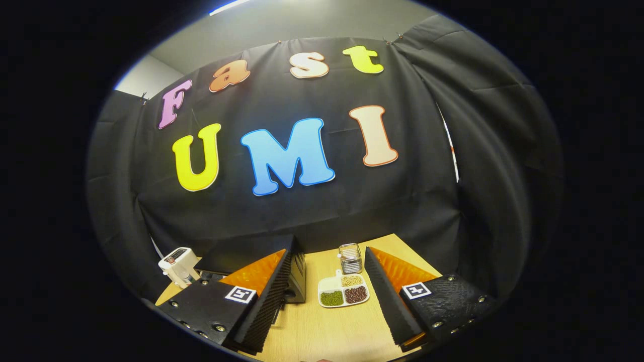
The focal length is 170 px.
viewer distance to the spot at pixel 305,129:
64.5 cm
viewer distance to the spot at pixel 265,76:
58.7 cm
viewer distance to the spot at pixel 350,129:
66.8 cm
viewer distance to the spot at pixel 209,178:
60.8 cm
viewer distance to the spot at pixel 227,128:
60.2 cm
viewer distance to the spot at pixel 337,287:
43.8 cm
